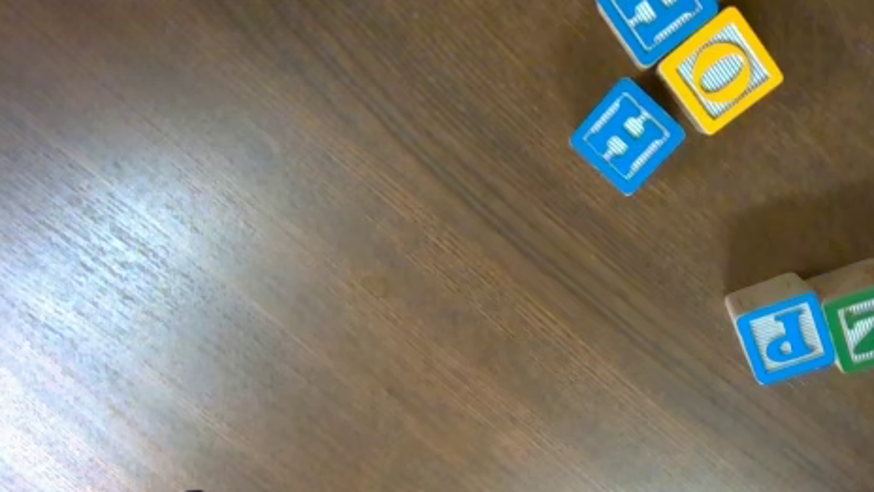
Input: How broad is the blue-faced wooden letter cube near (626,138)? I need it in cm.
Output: 3.0 centimetres
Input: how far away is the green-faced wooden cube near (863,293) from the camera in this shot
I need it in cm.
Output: 21.8 centimetres
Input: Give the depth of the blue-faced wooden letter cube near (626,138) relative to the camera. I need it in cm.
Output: 21.6 centimetres
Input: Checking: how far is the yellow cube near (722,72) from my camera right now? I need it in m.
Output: 0.204 metres
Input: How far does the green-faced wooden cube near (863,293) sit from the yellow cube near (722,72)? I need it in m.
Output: 0.093 metres
